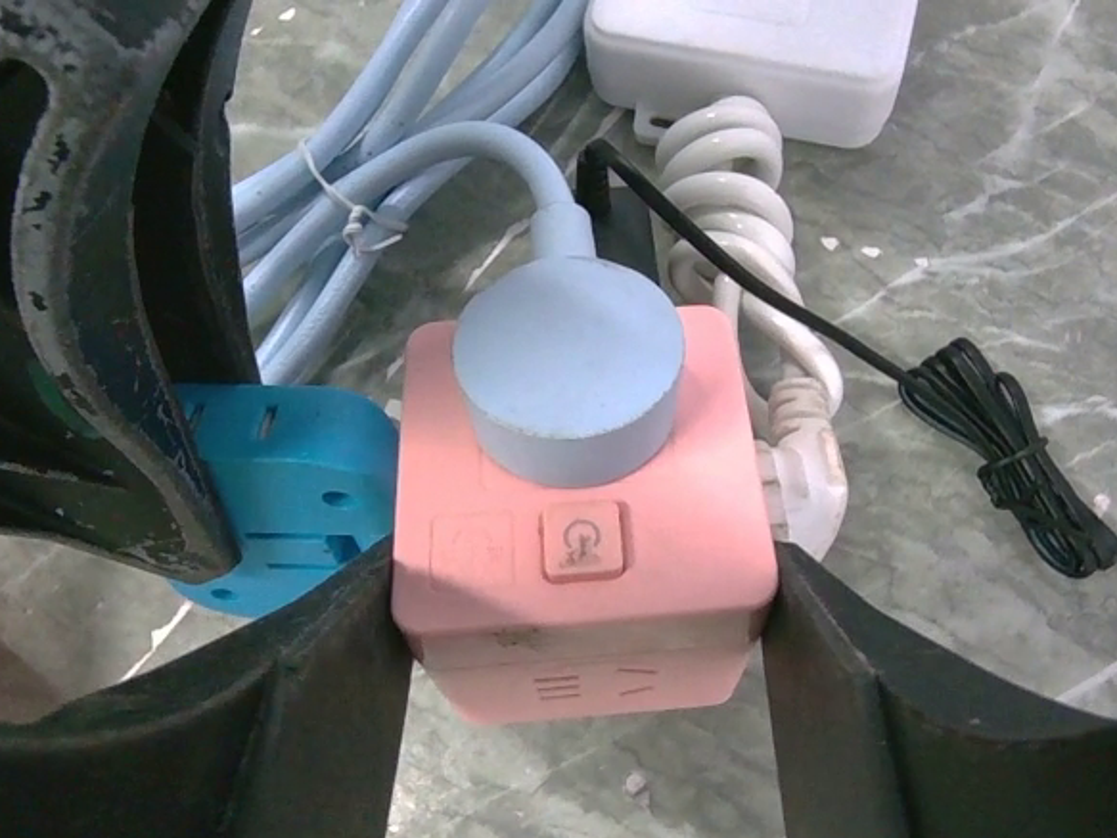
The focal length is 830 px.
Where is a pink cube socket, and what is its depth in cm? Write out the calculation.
Position in the image: (583, 595)
Edge pixels: (396, 527), (763, 504)
Size in pixels = sqrt((763 - 396)^2 + (527 - 504)^2) = 368 px
Real size ≈ 5.6 cm
Depth = focal length * real size / size in pixels = 830 * 5.6 / 368 = 12.6 cm
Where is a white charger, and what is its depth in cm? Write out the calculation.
Position in the image: (809, 56)
Edge pixels: (591, 73), (901, 73)
Size in pixels = 901 - 591 = 310 px
Real size ≈ 7.9 cm
Depth = focal length * real size / size in pixels = 830 * 7.9 / 310 = 21.2 cm
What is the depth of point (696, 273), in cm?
19.4
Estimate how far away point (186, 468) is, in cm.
12.9
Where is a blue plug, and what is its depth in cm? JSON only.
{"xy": [296, 442], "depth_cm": 13.7}
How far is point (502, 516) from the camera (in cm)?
12.7
